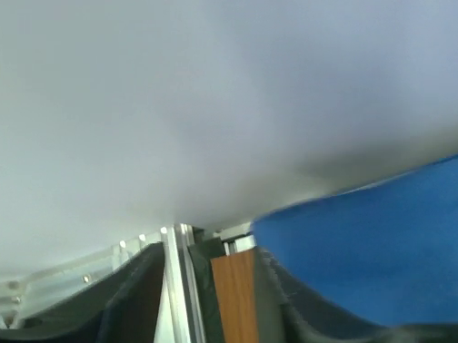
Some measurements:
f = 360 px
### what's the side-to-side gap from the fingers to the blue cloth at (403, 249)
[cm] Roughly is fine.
For the blue cloth at (403, 249): 13 centimeters right.

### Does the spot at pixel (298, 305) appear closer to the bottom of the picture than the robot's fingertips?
Yes.

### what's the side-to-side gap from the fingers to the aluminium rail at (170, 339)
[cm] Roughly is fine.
For the aluminium rail at (170, 339): 4 centimeters left.

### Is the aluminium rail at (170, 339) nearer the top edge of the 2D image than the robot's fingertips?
No.

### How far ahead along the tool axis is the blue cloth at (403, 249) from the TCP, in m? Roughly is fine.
Approx. 0.05 meters.

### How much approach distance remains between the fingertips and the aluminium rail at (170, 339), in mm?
37 millimeters along the approach axis.

